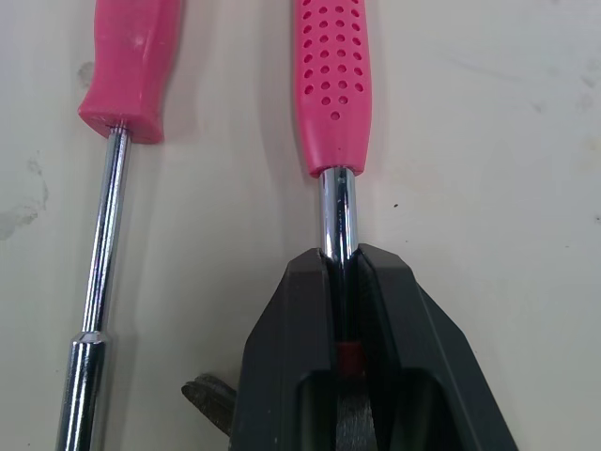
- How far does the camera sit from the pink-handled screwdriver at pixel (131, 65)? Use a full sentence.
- The pink-handled screwdriver at pixel (131, 65) has a depth from the camera of 10 cm.
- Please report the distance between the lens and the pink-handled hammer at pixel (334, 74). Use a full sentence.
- The pink-handled hammer at pixel (334, 74) has a depth from the camera of 10 cm.
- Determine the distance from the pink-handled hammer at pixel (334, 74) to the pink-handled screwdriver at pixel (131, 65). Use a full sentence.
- The pink-handled hammer at pixel (334, 74) and the pink-handled screwdriver at pixel (131, 65) sit about 5 cm from each other.
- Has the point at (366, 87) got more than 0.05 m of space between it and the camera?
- Yes.
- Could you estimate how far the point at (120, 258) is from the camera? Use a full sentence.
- The z-distance from the camera to the point at (120, 258) is 10 cm.
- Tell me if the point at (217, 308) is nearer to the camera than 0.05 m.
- No.
